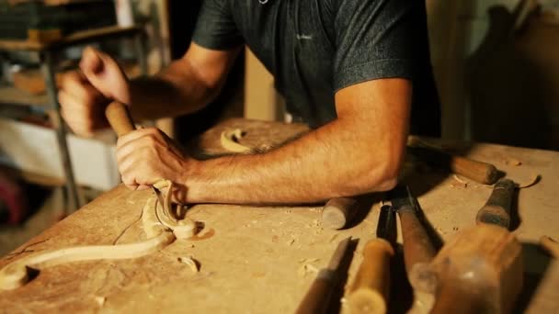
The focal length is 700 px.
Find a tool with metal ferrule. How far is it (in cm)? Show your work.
Pixel: (125, 128)
Opposite edges: (111, 103), (175, 222)
Size in the image = sqrt((175 - 111)^2 + (222 - 103)^2) = 135 px
Actual size ≈ 19.3 cm
Distance from the camera = focal length * actual size / size in the image = 700 * 19.3 / 135 = 100.1 cm
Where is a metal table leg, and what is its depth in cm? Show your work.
Pixel: (60, 132)
Opposite edges: (45, 51), (74, 209)
Size in the image = sqrt((74 - 45)^2 + (209 - 51)^2) = 161 px
Actual size ≈ 38.1 cm
Distance from the camera = focal length * actual size / size in the image = 700 * 38.1 / 161 = 165.7 cm
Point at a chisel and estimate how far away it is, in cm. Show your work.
Pixel: (497, 205)
Opposite edges: (490, 223), (509, 180)
Size in the image = sqrt((509 - 490)^2 + (223 - 180)^2) = 47 px
Actual size ≈ 6.3 cm
Distance from the camera = focal length * actual size / size in the image = 700 * 6.3 / 47 = 93.8 cm
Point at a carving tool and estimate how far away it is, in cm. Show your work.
Pixel: (415, 249)
Opposite edges: (401, 185), (427, 310)
Size in the image = sqrt((427 - 401)^2 + (310 - 185)^2) = 128 px
Actual size ≈ 14.9 cm
Distance from the camera = focal length * actual size / size in the image = 700 * 14.9 / 128 = 81.5 cm
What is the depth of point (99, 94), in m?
1.085
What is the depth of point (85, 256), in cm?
85.9
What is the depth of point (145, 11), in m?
1.875
